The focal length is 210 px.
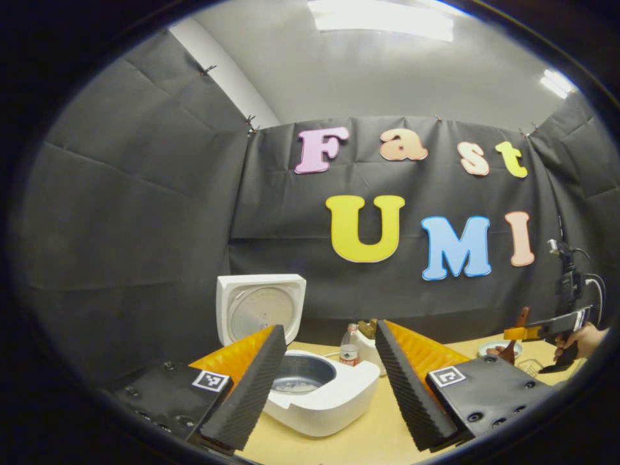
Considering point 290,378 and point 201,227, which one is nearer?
point 290,378

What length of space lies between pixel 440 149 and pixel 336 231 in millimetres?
761

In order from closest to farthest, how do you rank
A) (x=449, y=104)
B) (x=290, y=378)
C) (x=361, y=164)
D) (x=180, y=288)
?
(x=290, y=378) < (x=180, y=288) < (x=361, y=164) < (x=449, y=104)

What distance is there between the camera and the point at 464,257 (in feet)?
2.416

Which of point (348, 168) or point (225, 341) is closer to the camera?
point (225, 341)

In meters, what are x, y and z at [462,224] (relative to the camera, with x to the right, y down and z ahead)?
(0.697, -0.046, 0.765)

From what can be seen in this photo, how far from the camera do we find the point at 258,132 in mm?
1228

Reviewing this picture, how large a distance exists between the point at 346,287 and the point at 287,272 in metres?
0.281

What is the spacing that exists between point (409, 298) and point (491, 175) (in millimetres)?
854

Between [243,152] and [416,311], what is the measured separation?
4.555 feet

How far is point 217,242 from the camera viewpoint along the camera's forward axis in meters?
0.964

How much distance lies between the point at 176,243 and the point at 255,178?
61.0cm

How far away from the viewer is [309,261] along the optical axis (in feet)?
3.006

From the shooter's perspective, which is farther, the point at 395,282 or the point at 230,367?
the point at 395,282

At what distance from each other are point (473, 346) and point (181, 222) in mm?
1425

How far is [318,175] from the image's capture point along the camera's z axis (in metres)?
1.016

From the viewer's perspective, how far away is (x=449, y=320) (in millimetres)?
698

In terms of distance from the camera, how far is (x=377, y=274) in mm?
831

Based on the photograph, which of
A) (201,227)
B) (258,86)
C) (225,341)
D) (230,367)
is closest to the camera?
(230,367)

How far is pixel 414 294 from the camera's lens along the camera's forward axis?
772 millimetres

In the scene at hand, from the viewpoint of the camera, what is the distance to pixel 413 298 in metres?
0.772

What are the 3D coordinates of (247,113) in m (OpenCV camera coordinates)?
(-0.735, -1.516, 1.895)

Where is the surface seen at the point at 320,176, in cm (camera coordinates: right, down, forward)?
(4.7, -32.2, 101.1)
